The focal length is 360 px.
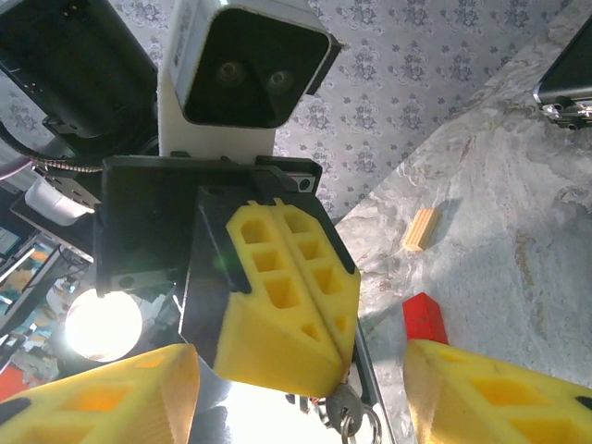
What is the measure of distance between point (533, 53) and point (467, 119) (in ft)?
0.433

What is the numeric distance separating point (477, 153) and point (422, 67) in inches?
8.42

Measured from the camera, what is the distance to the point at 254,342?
0.105 metres

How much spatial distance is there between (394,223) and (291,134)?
0.836ft

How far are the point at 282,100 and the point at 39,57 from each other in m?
0.107

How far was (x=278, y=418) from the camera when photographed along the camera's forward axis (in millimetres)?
491

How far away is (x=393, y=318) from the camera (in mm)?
441

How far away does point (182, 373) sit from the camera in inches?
3.30

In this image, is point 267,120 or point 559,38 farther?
point 559,38

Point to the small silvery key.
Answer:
(347, 413)

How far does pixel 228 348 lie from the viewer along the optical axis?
4.27 inches

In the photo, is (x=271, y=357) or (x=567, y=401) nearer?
(x=567, y=401)

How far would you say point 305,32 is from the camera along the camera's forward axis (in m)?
0.110

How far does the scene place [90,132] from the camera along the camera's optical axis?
0.176m

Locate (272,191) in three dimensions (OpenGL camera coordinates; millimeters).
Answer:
(-10, 12, -139)

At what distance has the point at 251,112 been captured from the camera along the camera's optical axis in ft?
0.423

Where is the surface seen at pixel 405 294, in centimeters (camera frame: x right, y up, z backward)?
(13.5, -9.0, -45.0)

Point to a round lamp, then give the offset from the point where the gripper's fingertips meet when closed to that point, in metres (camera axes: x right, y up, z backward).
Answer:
[103, 324], offset (-0.316, -0.130, -0.488)

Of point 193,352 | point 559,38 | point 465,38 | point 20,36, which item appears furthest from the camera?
point 465,38
